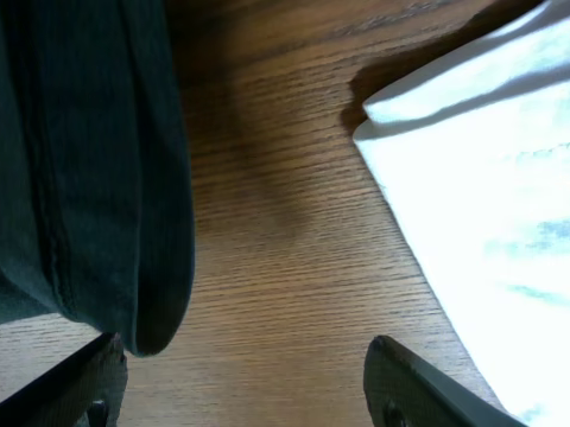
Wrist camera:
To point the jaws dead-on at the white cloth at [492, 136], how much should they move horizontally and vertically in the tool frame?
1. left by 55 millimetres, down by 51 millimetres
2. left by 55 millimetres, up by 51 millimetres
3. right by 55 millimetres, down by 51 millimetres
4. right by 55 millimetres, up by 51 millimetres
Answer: 4. right by 55 millimetres, up by 51 millimetres
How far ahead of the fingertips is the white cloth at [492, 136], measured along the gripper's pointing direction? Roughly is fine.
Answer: 13 millimetres.
